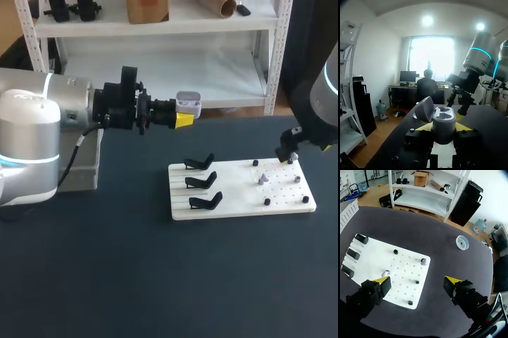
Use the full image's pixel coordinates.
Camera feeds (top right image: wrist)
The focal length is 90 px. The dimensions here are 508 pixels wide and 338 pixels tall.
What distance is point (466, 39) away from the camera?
2482mm

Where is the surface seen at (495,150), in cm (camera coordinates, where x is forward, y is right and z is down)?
(13.9, 22.5, 22.7)

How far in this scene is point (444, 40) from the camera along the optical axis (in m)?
2.666

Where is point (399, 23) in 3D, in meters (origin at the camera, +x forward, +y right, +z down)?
(2.006, -0.829, -1.780)

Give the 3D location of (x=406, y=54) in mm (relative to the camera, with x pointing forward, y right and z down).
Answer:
(2955, -677, -1061)

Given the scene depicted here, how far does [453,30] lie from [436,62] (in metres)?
1.245

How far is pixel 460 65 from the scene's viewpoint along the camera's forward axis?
2.601 metres

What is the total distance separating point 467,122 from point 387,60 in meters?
2.515

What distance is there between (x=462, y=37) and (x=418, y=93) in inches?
97.87

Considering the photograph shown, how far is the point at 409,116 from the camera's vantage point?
0.500 metres

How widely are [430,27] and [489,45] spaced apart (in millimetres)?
2583

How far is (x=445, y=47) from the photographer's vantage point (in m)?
2.672

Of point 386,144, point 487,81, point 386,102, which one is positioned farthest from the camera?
point 386,102

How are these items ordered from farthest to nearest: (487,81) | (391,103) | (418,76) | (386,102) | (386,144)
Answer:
1. (418,76)
2. (391,103)
3. (386,102)
4. (487,81)
5. (386,144)

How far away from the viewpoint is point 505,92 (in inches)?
45.98

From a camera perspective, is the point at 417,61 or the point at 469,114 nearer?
the point at 469,114

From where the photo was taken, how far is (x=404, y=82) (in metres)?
2.773

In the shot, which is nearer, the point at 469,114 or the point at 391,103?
the point at 469,114

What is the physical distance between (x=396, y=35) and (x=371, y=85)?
5.934 feet

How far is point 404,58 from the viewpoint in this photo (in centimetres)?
298.2

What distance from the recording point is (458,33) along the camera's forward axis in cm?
232.7

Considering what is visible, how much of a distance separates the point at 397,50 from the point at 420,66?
1021 mm

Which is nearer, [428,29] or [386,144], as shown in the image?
[386,144]
